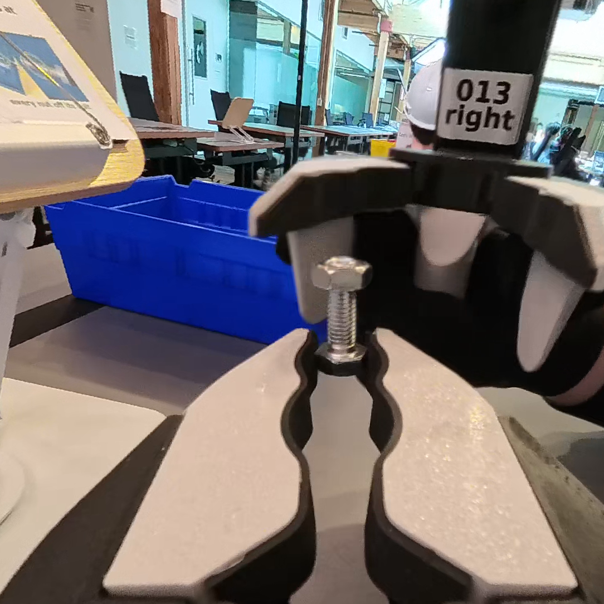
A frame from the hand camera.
> how far away is the surface at [386, 562] from the camera in this shot
Give it in m.
It's about 0.065 m away.
> how far away is the surface at [472, 58] from the camera in this shot
Give it in m.
It's about 0.211 m away.
> how far away is the surface at [576, 463] from the camera in this shot
Give it in m.
It's about 0.298 m away.
> how far away is the surface at [186, 162] from the camera in this shot
Give it in m.
It's about 3.183 m away.
